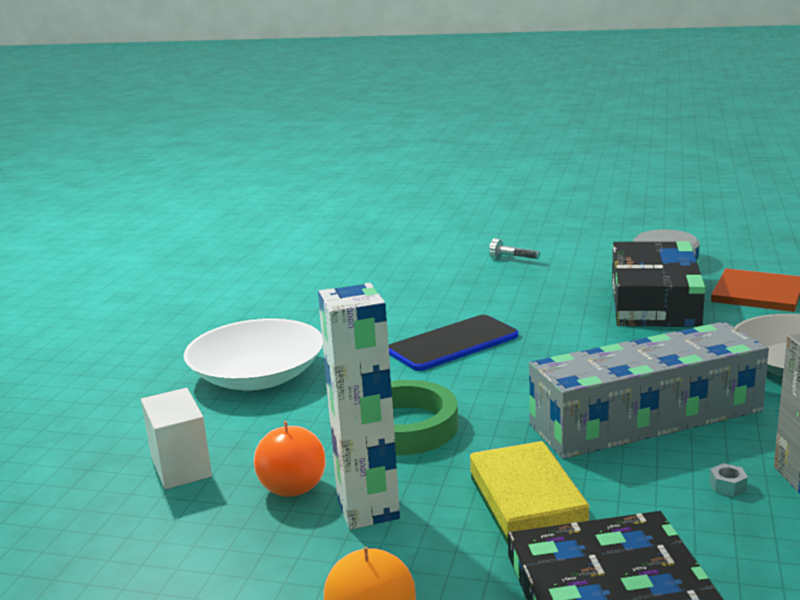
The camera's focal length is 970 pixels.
Is the box near (360, 403) or is the bowl near (254, 353) the farther one from the camera? -> bowl
Estimate the camera's range to the spot at pixel (657, 368). Report lengths in centimeters. Just the number. -> 86.0
Please report the distance between the lens and the bolt near (517, 252). Report lengths in centimeters. Just the number. -> 131.3
The nut near (728, 480) is how far from the camera in centimeters? Just the number. -> 78.6
Do you think the spot at pixel (778, 42) or the spot at pixel (120, 50) is closer to the camera? -> spot at pixel (778, 42)
